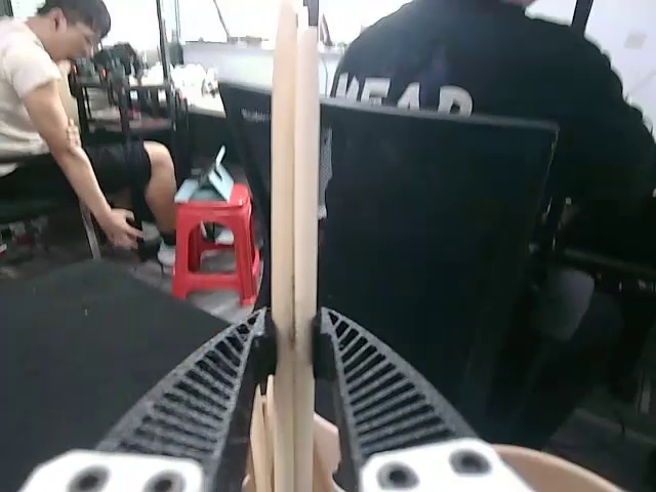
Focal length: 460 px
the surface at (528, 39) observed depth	539 mm
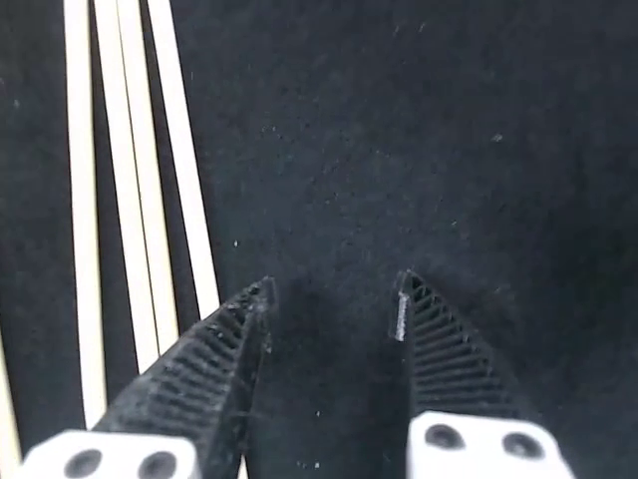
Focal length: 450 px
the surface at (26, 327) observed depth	136 mm
